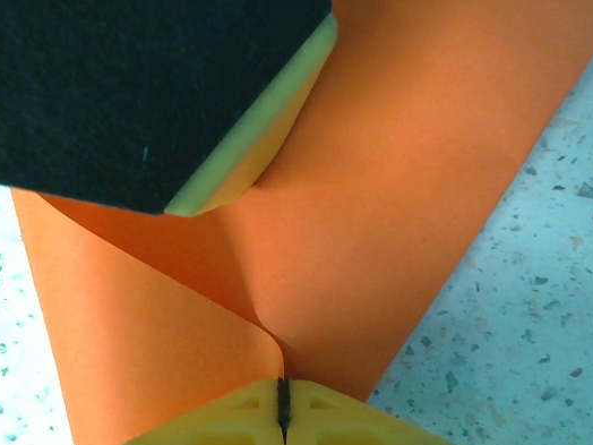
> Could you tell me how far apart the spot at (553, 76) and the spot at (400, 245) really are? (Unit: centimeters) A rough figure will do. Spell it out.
five centimetres
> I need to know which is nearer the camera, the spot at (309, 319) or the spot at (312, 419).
the spot at (312, 419)
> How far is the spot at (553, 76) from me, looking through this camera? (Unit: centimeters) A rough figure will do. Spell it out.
nine centimetres
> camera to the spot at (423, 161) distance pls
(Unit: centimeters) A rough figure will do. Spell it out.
nine centimetres
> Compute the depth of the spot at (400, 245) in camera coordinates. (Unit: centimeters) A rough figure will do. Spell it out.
nine centimetres
